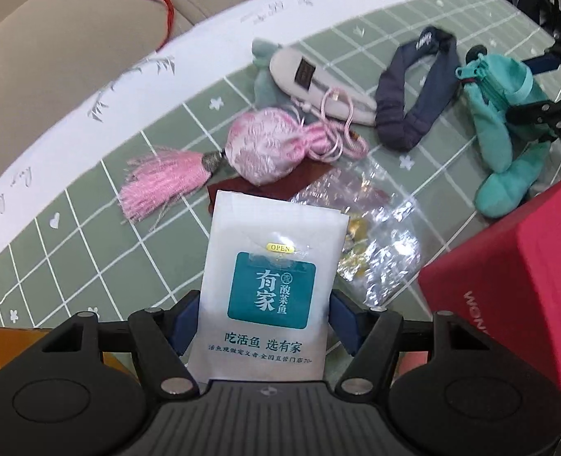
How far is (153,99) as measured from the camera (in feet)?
0.876

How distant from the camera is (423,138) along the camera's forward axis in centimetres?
24.7

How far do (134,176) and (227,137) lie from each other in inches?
3.42

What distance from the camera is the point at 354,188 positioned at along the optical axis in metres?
0.230

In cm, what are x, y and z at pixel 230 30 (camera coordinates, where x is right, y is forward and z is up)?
(-5.5, 29.5, 22.6)

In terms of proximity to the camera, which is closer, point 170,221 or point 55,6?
point 170,221

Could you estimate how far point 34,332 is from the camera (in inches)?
5.33

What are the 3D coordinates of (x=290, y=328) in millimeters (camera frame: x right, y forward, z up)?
(5, 137, -47)

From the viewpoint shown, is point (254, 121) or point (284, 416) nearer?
point (284, 416)

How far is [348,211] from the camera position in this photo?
223mm

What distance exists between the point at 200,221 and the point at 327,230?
117 mm

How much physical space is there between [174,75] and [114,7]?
0.248m

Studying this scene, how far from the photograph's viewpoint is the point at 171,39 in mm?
323

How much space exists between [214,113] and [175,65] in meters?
0.089

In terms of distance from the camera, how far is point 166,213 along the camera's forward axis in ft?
0.758

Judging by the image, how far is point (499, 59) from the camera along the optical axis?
204 mm

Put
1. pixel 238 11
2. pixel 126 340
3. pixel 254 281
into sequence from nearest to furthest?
pixel 126 340, pixel 254 281, pixel 238 11

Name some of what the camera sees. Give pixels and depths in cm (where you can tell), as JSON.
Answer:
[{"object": "red box", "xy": [530, 299]}, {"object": "tissue pack", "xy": [271, 278], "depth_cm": 13.9}]
